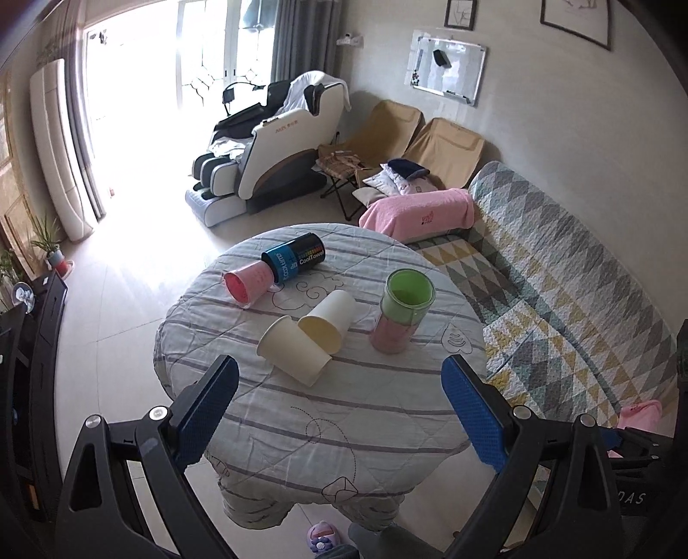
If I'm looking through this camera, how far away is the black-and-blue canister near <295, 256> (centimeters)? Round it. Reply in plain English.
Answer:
The camera's distance to the black-and-blue canister near <295, 256> comes out to 47 cm.
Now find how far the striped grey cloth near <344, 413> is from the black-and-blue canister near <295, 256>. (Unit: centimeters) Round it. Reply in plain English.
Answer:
Taking depth into account, the black-and-blue canister near <295, 256> and the striped grey cloth near <344, 413> are 28 cm apart.
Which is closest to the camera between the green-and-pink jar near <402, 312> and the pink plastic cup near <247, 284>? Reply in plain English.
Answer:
Of the two, the green-and-pink jar near <402, 312> and the pink plastic cup near <247, 284>, the one nearest the camera is the green-and-pink jar.
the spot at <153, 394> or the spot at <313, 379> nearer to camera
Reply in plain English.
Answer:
Of the spot at <153, 394> and the spot at <313, 379>, the shallower in depth is the spot at <313, 379>.
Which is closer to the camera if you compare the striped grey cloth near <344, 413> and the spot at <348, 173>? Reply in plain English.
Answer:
Checking the striped grey cloth near <344, 413> against the spot at <348, 173>, the one with less depth is the striped grey cloth near <344, 413>.
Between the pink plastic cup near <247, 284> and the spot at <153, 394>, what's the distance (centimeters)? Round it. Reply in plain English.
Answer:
Taking depth into account, the pink plastic cup near <247, 284> and the spot at <153, 394> are 98 cm apart.
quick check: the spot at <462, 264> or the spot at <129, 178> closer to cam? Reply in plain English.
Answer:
Out of the spot at <462, 264> and the spot at <129, 178>, closest to the camera is the spot at <462, 264>.
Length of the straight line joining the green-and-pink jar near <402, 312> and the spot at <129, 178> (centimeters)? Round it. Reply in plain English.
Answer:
The 3D distance between the green-and-pink jar near <402, 312> and the spot at <129, 178> comes to 321 cm.
